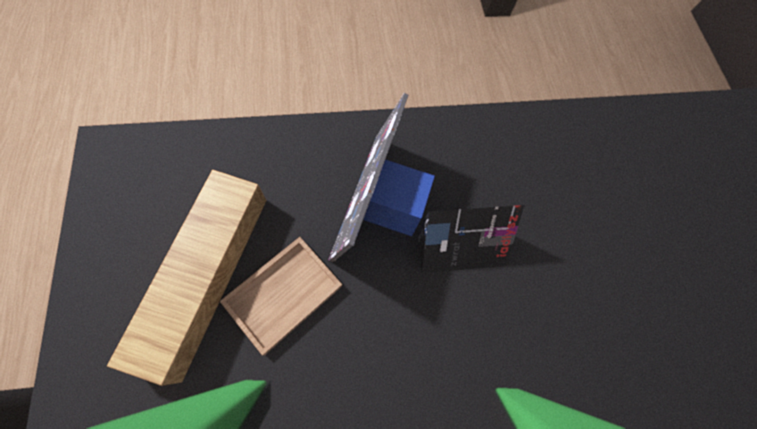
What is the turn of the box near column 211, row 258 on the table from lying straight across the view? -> About 72 degrees
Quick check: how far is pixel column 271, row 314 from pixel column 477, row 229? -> About 0.236 metres
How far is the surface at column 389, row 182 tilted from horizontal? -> About 0 degrees
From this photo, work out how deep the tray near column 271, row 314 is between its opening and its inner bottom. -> About 0.008 metres
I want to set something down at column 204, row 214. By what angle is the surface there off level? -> About 0 degrees
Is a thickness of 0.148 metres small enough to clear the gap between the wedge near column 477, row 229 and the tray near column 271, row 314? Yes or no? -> No
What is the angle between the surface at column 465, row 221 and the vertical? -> About 32 degrees
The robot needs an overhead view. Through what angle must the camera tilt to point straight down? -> About 21 degrees
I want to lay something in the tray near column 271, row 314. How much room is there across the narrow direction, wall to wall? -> About 0.063 metres
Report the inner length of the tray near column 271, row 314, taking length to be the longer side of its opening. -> About 0.097 metres
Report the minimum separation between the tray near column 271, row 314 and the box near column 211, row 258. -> About 0.005 metres
